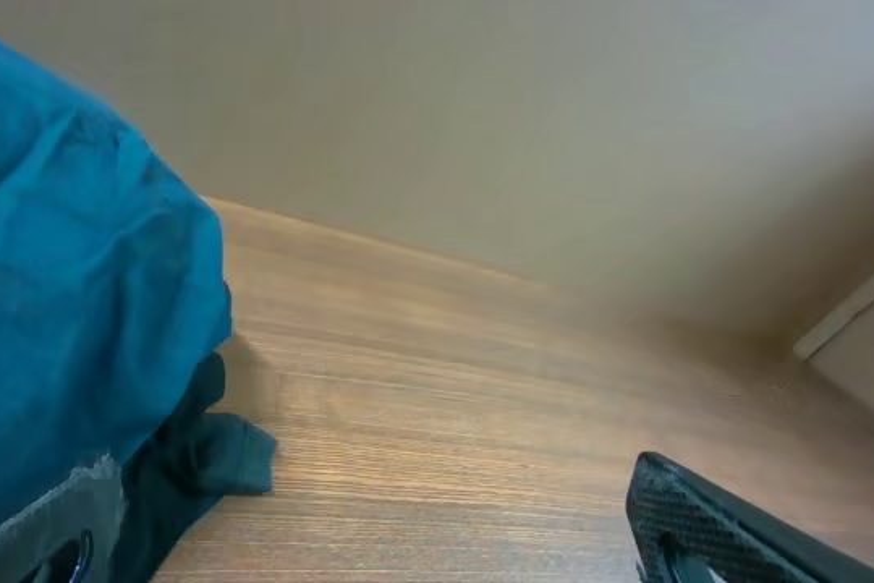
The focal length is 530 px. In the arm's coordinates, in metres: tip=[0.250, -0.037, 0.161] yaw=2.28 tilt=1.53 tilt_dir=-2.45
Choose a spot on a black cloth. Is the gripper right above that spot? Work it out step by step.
Black cloth: at (201, 462)
Spot straight below the gripper: below the picture
Error right in the picture ≈ -0.039 m
Error up in the picture ≈ 0.128 m
Picture right, in the arm's axes = (cos(yaw), sin(yaw)) = (cos(2.28), sin(2.28)) = (-0.651, 0.759)
Picture up, in the arm's axes = (-sin(yaw), cos(yaw)) = (-0.759, -0.651)
Move = error right * picture right + error up * picture up = -0.039 * (-0.651, 0.759) + 0.128 * (-0.759, -0.651) = (-0.072, -0.113) m
New position = tip + move = (0.250, -0.037) + (-0.072, -0.113) = (0.178, -0.150) m
Distance to move = sqrt((-0.072)^2 + (-0.113)^2) = 0.134 m
Lined up (within 0.02 m)? 0.134 >= 0.02, so no
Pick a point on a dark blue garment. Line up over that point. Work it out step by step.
Dark blue garment: at (46, 306)
Spot straight below the gripper: below the picture
Error right in the picture ≈ -0.098 m
Error up in the picture ≈ 0.080 m
Picture right, in the arm's axes = (cos(yaw), sin(yaw)) = (cos(2.28), sin(2.28)) = (-0.651, 0.759)
Picture up, in the arm's axes = (-sin(yaw), cos(yaw)) = (-0.759, -0.651)
Move = error right * picture right + error up * picture up = -0.098 * (-0.651, 0.759) + 0.080 * (-0.759, -0.651) = (0.003, -0.126) m
New position = tip + move = (0.250, -0.037) + (0.003, -0.126) = (0.253, -0.163) m
Distance to move = sqrt(0.003^2 + (-0.126)^2) = 0.126 m
Lined up before the move (within 0.02 m)? 0.126 >= 0.02, so no
